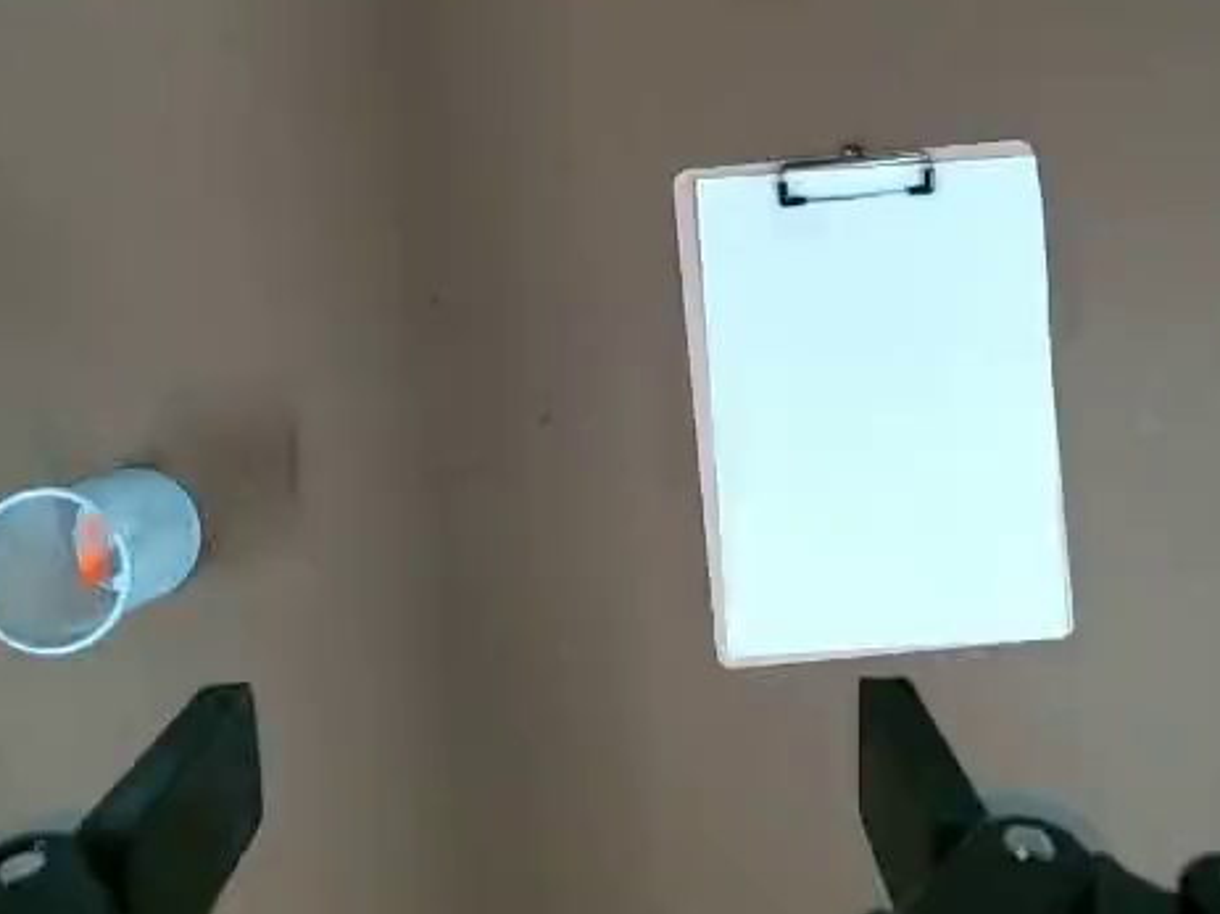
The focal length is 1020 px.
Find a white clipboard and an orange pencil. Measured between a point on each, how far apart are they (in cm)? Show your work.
White clipboard: at (881, 433), depth ~ 63.1 cm
Orange pencil: at (90, 549), depth ~ 58.6 cm
Offset in the image plane ~ 47.1 cm
Depth offset = 63.1 - 58.6 = 4.5 cm
Total distance = sqrt(offset in the image plane**2 + depth offset**2) = sqrt(47.1**2 + 4.5**2) = 47.3 cm
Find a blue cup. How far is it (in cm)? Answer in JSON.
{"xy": [169, 528], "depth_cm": 60.2}
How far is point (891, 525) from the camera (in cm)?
63.1
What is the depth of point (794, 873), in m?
0.633
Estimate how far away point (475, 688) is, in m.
0.635
